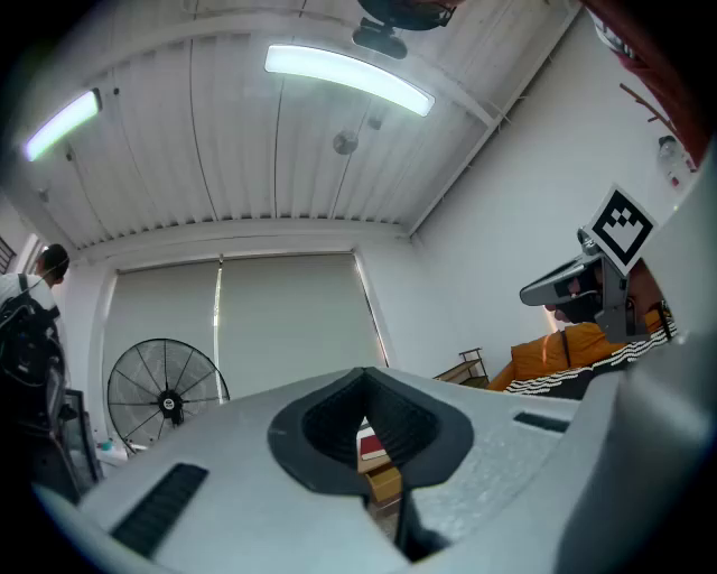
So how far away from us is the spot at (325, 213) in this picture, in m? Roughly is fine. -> Roughly 2.15 meters.
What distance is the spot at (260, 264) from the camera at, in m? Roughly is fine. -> Its depth is about 1.90 meters.
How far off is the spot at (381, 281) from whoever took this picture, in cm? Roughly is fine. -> Around 212 centimeters.
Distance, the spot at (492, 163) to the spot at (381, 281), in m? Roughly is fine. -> 2.02 meters
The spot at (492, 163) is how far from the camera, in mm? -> Roughly 1398 millimeters from the viewpoint.
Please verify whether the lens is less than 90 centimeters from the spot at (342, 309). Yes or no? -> no
